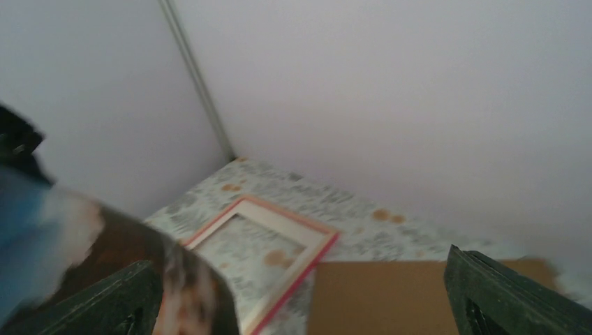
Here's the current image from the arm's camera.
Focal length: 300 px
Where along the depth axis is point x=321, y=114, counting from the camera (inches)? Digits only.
27.6

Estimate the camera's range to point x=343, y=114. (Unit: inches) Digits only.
25.8

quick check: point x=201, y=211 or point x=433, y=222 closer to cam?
point x=433, y=222

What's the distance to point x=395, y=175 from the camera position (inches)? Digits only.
25.6

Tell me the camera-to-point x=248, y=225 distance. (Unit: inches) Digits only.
30.9

